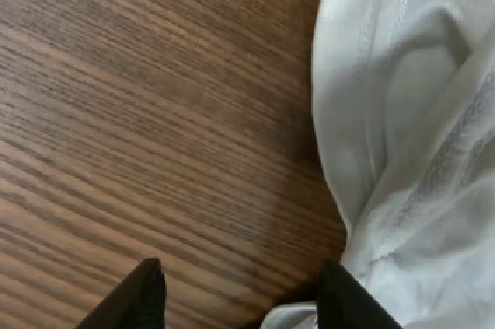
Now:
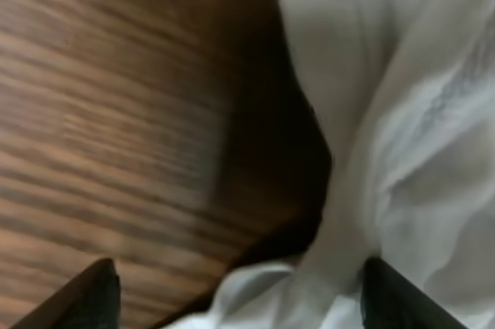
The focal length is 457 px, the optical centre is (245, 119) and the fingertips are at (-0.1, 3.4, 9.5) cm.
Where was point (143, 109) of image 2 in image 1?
[225, 188]
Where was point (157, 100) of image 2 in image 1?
[235, 183]
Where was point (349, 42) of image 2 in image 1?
[360, 157]
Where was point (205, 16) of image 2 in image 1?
[268, 135]
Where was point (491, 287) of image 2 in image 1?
out of view
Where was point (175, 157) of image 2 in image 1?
[242, 219]
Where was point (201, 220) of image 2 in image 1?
[255, 264]
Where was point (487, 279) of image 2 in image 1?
[456, 326]
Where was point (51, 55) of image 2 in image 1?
[177, 154]
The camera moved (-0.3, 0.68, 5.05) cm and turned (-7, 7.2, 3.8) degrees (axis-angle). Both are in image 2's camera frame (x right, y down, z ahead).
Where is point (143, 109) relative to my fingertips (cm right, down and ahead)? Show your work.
Match in image 1: (225, 188)
Lens distortion: small
Without the rotation = (225, 188) rotated by (7, -7.2, -3.8) degrees = (170, 135)
Parallax in x = 170 − 143 = 27 px
Pixels from centre = 170 − 245 = -75 px
Depth = (focal length × move right − pixels from centre × move ahead) ÷ parallax = (457 × (-0.3) − (-75) × 5.05) ÷ 27 = (-137.1 − (-378.75)) ÷ 27 = 241.65 ÷ 27 = 9.0 cm
Right of the camera = (x − centre x) × depth ÷ focal length = (143 − 245) × 9.0 ÷ 457 = -2.0 cm
Down from the camera = (y − centre y) × depth ÷ focal length = (109 − 119) × 9.0 ÷ 457 = -0.2 cm
From the fingertips = (right, down, depth) − fingertips = (-2.0, -0.2, 9.0) − (-0.1, 3.4, 9.5) = (-1.9, -3.6, -0.5) cm
Would the fingertips close on that exact spot? no
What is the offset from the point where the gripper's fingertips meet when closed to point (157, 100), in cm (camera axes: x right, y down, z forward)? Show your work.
Match in image 1: (235, 183)
Lens distortion: small
Without the rotation = (235, 183) rotated by (7, -7.2, -3.8) degrees = (180, 130)
Parallax in y = 130 − 100 = 30 px
Pixels from centre = 130 − 119 = 11 px
Depth = (focal length × move down − pixels from centre × move ahead) ÷ parallax = (457 × 0.68 − 11 × 5.05) ÷ 30 = (310.76 − 55.55) ÷ 30 = 255.21 ÷ 30 = 8.5 cm
Right of the camera = (x − centre x) × depth ÷ focal length = (157 − 245) × 8.5 ÷ 457 = -1.6 cm
Down from the camera = (y − centre y) × depth ÷ focal length = (100 − 119) × 8.5 ÷ 457 = -0.4 cm
From the fingertips = (right, down, depth) − fingertips = (-1.6, -0.4, 8.5) − (-0.1, 3.4, 9.5) = (-1.5, -3.8, -1.0) cm
Would the fingertips close on that exact spot? no
